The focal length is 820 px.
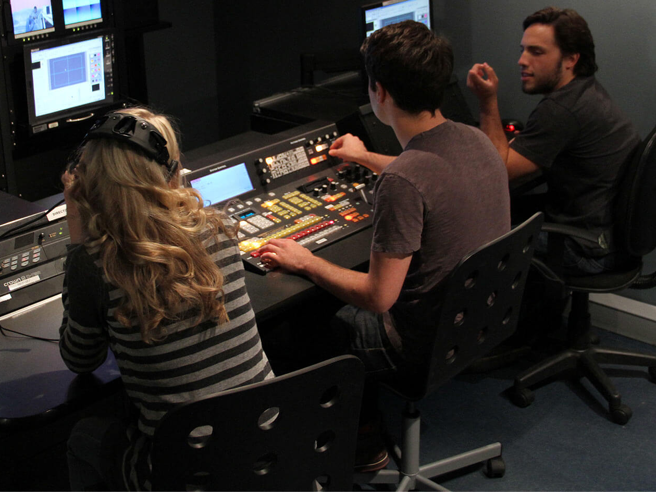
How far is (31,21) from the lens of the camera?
3.56 metres

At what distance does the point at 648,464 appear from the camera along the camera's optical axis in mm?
2635

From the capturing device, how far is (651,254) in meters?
3.37

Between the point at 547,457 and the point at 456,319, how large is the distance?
91 cm

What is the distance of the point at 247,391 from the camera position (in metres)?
1.33

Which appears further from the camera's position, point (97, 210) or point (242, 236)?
point (242, 236)

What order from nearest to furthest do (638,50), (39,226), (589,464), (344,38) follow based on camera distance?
1. (39,226)
2. (589,464)
3. (638,50)
4. (344,38)

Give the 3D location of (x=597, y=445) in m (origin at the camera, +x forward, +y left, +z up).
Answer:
(2.72, -0.87, -0.65)

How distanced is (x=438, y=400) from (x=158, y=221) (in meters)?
1.73

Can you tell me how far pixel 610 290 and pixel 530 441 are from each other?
1.88 ft

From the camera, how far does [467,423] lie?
9.26ft

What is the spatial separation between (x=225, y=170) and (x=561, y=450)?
1.41m

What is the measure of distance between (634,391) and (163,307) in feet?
7.01

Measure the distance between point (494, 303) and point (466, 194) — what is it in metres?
0.31

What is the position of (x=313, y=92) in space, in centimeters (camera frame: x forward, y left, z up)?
(335, 6, 63)

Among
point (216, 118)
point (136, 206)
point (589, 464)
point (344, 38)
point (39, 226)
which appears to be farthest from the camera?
point (216, 118)

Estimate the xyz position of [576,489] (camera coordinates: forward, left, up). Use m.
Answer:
(2.52, -0.74, -0.73)

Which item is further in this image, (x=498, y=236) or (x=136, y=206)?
(x=498, y=236)

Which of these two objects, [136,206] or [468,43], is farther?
[468,43]

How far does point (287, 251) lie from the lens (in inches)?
84.2

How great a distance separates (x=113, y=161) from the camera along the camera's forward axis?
4.84ft

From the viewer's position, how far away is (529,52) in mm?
2909

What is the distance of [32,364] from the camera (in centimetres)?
176
